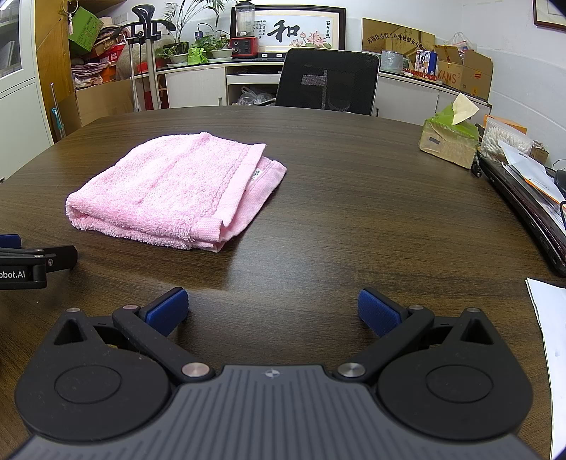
What's the distance from my viewpoint to the pink towel at x=177, y=191?
[A] 21.0 cm [B] 9.4 cm [C] 14.0 cm [D] 31.4 cm
[A]
I'd like the distance from the camera to the table at x=354, y=198.
[A] 24.7 cm [B] 15.3 cm
[A]
I'd like to know which is nearer the camera: pixel x=442, y=56 or pixel x=352, y=353.
[A] pixel x=442, y=56 [B] pixel x=352, y=353
[B]
